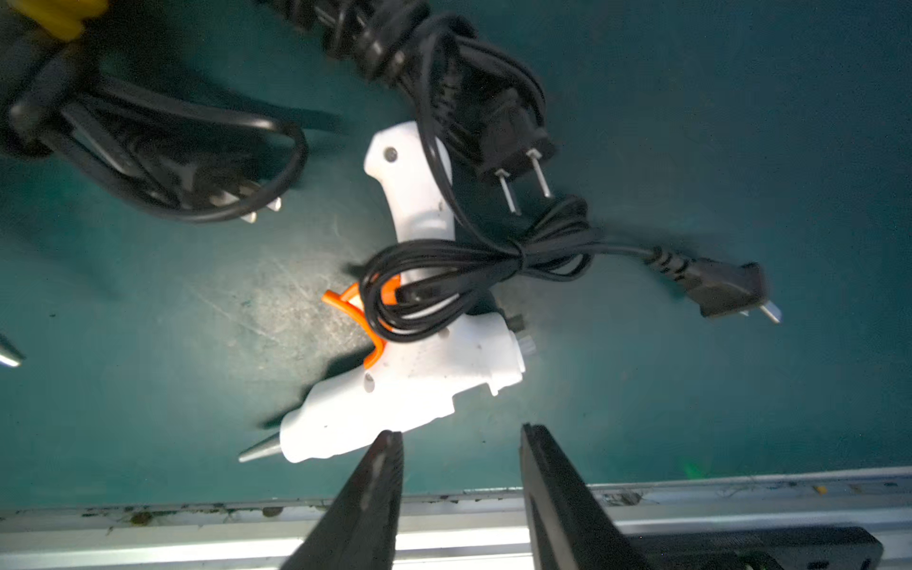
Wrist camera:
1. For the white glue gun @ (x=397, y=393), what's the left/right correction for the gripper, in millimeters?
28 mm left
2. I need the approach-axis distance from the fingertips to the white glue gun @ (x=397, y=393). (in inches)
About 1.2 in
